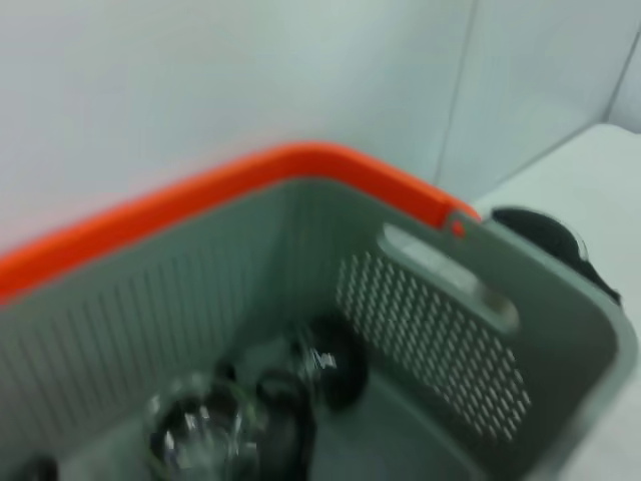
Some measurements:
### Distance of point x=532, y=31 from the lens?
~60 centimeters

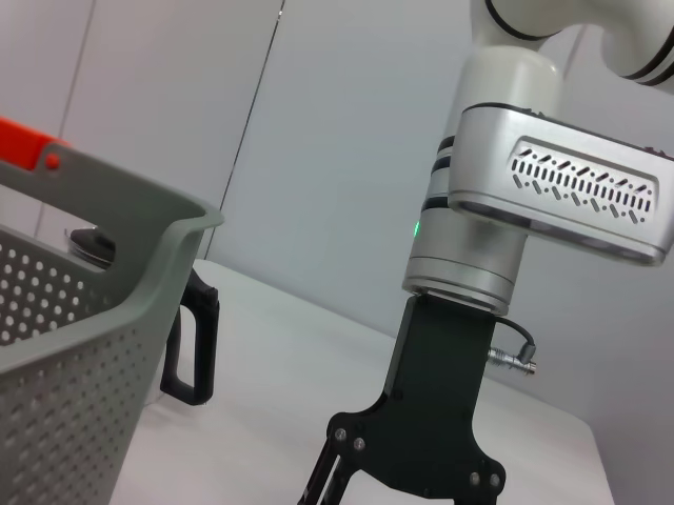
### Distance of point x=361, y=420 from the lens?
~32 centimeters

